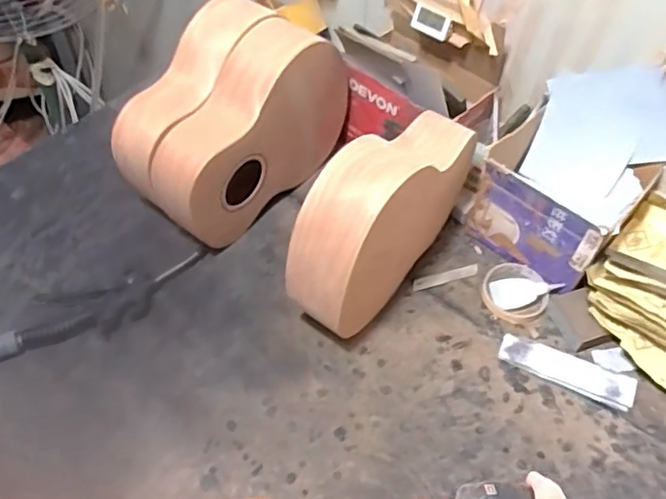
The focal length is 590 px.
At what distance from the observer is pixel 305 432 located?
2.183ft

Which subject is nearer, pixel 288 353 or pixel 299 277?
pixel 299 277

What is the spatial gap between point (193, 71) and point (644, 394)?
66.4 centimetres

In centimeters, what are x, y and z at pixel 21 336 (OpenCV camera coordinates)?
(-37.6, 10.5, 71.7)

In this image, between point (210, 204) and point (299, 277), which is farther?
point (210, 204)

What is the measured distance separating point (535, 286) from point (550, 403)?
0.507ft

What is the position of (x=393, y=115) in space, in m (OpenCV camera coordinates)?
(0.085, -0.188, 0.828)

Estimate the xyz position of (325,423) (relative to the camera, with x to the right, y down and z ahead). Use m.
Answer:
(-0.008, 0.196, 0.666)

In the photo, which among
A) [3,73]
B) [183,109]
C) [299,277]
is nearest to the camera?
[299,277]

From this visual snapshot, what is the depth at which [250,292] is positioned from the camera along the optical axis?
0.789m

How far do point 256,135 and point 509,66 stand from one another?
363 mm

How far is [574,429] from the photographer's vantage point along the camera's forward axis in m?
0.668

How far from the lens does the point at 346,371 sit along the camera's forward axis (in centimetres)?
71.3

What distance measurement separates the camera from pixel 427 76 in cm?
73.1

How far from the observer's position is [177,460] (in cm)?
64.1

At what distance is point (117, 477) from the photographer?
624mm

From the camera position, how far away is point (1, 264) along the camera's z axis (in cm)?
77.6

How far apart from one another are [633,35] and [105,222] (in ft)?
2.348

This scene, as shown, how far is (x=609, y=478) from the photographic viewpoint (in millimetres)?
632

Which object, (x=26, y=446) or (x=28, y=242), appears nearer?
(x=26, y=446)

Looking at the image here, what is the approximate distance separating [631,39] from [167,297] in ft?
2.114

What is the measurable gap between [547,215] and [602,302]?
0.424ft

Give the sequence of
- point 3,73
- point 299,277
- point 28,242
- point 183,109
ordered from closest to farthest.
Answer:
point 299,277 < point 183,109 < point 28,242 < point 3,73
